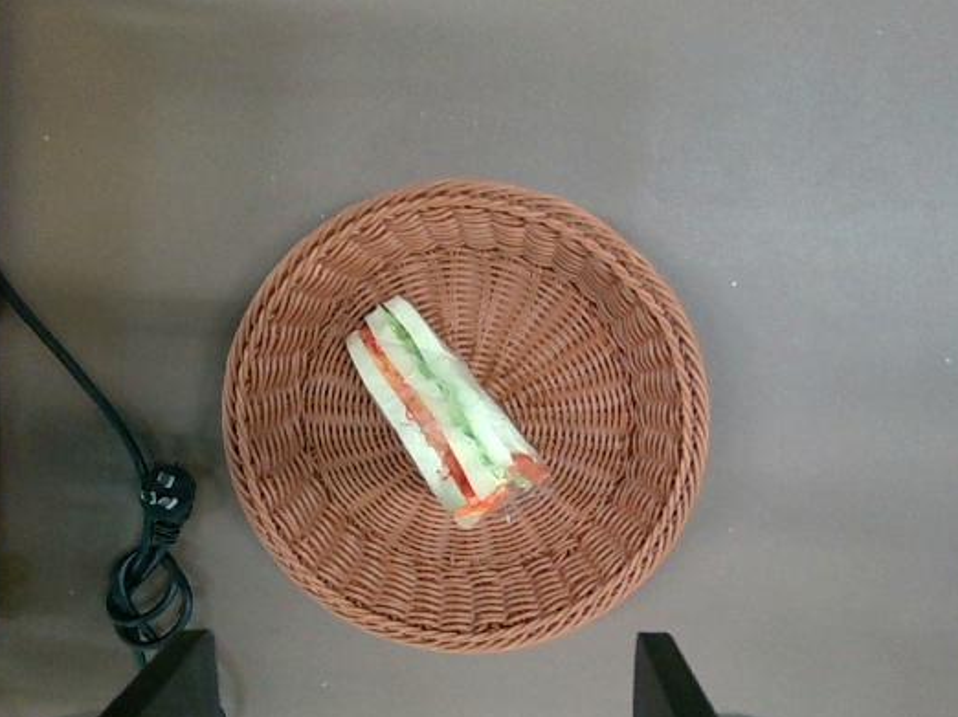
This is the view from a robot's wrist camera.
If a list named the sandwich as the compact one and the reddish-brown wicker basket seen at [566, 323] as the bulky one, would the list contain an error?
no
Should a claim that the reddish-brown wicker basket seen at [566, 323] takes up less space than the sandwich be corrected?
yes
